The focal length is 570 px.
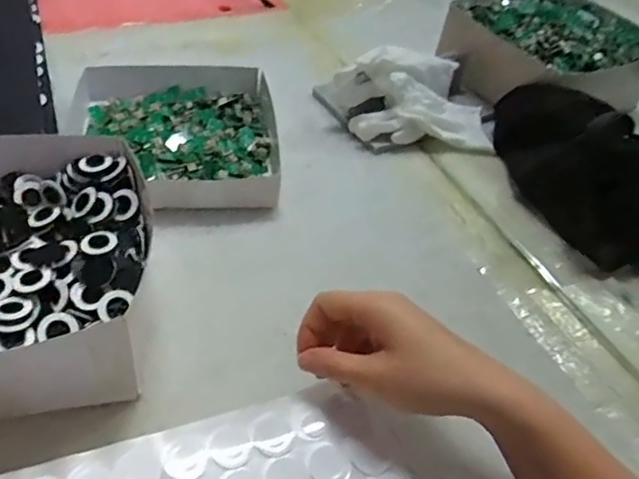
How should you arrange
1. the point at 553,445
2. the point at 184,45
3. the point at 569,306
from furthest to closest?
1. the point at 184,45
2. the point at 569,306
3. the point at 553,445

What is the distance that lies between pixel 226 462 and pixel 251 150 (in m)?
0.345

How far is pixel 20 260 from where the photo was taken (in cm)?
41.8

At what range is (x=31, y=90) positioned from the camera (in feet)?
1.979

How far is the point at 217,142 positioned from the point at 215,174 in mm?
51

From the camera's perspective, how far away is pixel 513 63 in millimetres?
706

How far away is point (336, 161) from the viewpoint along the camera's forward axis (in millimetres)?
623

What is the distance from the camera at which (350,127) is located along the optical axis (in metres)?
0.661

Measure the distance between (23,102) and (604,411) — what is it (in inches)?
24.47

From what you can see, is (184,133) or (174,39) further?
(174,39)

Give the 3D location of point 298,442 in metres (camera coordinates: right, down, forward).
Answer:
(-0.014, 0.133, 0.379)

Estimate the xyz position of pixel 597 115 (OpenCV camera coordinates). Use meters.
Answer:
(0.297, -0.133, 0.631)

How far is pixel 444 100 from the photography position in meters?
0.702

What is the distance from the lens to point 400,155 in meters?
0.649

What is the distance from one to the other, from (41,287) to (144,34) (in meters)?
0.503

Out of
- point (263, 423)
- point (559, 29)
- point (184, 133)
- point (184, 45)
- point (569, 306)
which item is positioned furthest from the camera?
point (184, 45)

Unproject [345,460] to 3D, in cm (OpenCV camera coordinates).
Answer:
(1.6, 14.3, 37.5)

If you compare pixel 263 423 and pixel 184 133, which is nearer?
pixel 263 423

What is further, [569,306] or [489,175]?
[489,175]

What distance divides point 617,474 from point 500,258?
25.4 centimetres

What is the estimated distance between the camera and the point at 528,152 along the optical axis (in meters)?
0.754

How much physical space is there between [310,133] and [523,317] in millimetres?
310

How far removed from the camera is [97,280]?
1.346ft
